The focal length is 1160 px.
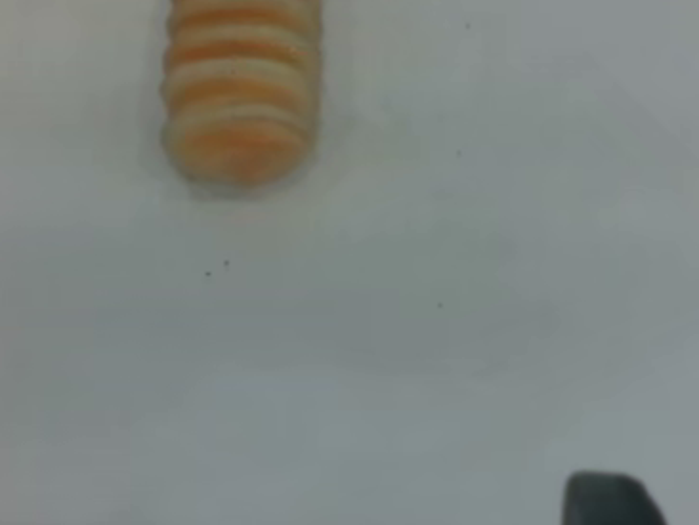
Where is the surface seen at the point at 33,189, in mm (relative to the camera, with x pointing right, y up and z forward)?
(-130, 30, 477)

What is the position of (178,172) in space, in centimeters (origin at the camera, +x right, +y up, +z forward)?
(-7.1, 3.7, 48.2)

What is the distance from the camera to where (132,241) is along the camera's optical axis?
468 mm

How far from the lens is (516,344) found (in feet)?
1.48

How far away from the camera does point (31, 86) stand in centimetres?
50.0

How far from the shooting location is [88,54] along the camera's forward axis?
50.7cm

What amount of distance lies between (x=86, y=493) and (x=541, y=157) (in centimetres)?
22.8

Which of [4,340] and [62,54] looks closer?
[4,340]

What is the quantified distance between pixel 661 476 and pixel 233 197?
0.20m

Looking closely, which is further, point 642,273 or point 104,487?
point 642,273

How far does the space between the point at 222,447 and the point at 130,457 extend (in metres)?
0.03

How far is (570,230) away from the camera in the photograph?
47.5cm

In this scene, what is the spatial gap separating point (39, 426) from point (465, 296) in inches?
6.72

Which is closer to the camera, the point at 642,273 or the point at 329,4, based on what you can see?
the point at 642,273

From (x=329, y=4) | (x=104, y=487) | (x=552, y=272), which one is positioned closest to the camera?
(x=104, y=487)

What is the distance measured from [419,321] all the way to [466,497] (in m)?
0.07

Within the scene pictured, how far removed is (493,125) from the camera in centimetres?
49.6

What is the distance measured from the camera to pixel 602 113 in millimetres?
500

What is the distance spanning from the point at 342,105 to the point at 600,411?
16.8cm

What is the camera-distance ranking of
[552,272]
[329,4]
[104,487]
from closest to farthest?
[104,487], [552,272], [329,4]

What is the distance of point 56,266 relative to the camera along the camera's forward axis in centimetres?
46.2

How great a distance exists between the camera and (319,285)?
1.512 ft

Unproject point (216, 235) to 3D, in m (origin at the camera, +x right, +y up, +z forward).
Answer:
(-0.054, 0.011, 0.470)
